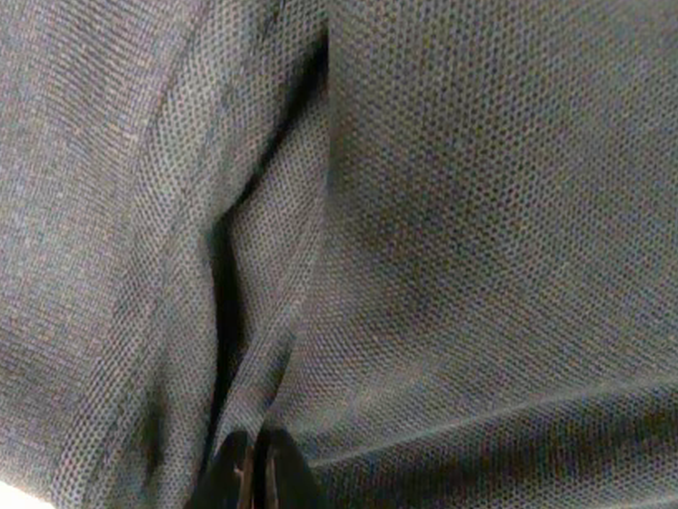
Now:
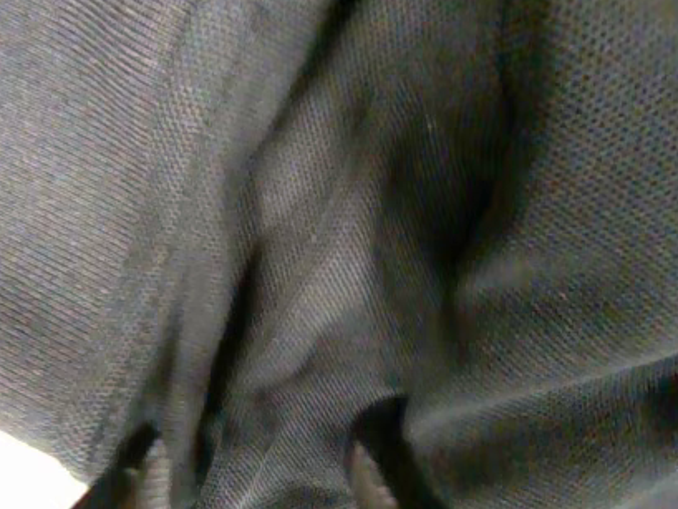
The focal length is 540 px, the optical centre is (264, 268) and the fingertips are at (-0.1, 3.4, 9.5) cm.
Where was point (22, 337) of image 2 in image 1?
[17, 387]
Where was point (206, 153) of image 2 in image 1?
[184, 217]
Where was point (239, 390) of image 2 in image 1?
[221, 437]
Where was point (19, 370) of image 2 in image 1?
[14, 419]
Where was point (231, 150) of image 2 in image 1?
[206, 214]
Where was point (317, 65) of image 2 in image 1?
[286, 136]
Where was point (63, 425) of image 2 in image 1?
[59, 469]
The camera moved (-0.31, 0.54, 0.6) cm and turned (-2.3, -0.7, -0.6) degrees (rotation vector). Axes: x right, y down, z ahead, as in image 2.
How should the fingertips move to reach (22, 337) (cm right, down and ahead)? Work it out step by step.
Match in image 1: (17, 387)
Lens distortion: small
Corrected for the turn = (17, 387) rotated by (2.3, 0.7, 0.6) degrees = (26, 361)
Shift in y = 361 - 337 = 24 px
Pixels from centre = 361 - 268 = 93 px
Depth = (focal length × move down - pixels from centre × move ahead) / shift = (540 × 0.54 - 93 × 0.6) / 24 = (291.6 - 55.8) / 24 = 235.8 / 24 = 9.8 cm
Right of the camera = (x - centre x) × depth / focal length = (22 - 264) × 9.8 / 540 = -4.4 cm
Down from the camera = (y - centre y) × depth / focal length = (337 - 268) × 9.8 / 540 = 1.3 cm
Offset = (right, down, depth) - fingertips = (-4.4, 1.3, 9.8) - (-0.1, 3.4, 9.5) = (-4.3, -2.1, 0.3) cm
Between the fingers? maybe
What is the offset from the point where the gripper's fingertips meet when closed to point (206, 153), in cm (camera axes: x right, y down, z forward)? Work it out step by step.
Match in image 1: (184, 217)
Lens distortion: small
Corrected for the turn = (184, 217) rotated by (2.3, 0.7, 0.6) degrees = (191, 194)
Shift in y = 194 - 153 = 41 px
Pixels from centre = 194 - 268 = -74 px
Depth = (focal length × move down - pixels from centre × move ahead) / shift = (540 × 0.54 - (-74) × 0.6) / 41 = (291.6 - (-44.4)) / 41 = 336 / 41 = 8.2 cm
Right of the camera = (x - centre x) × depth / focal length = (206 - 264) × 8.2 / 540 = -0.9 cm
Down from the camera = (y - centre y) × depth / focal length = (153 - 268) × 8.2 / 540 = -1.7 cm
Offset = (right, down, depth) - fingertips = (-0.9, -1.7, 8.2) - (-0.1, 3.4, 9.5) = (-0.8, -5.1, -1.3) cm
Between the fingers? no
